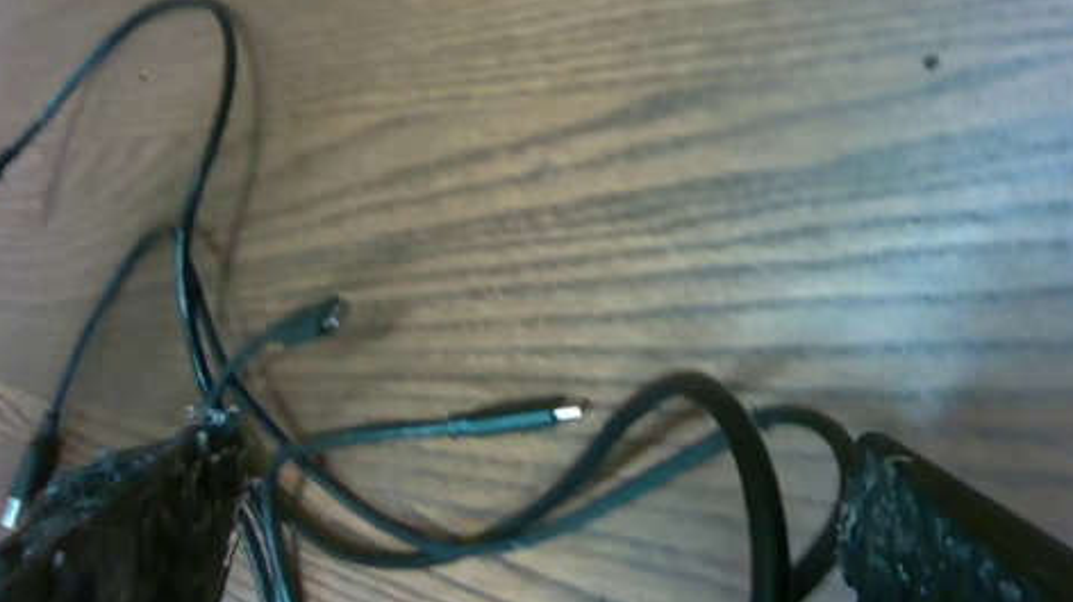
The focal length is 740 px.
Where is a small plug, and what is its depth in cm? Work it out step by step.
Location: (39, 460)
Edge pixels: (5, 528), (58, 422)
Span in pixels = sqrt((58 - 5)^2 + (528 - 422)^2) = 119 px
Actual span ≈ 5.4 cm
Distance from the camera = focal length * actual span / span in pixels = 740 * 5.4 / 119 = 33.6 cm
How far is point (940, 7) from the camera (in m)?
0.160
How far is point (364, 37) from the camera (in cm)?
26.3
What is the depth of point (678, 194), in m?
0.187
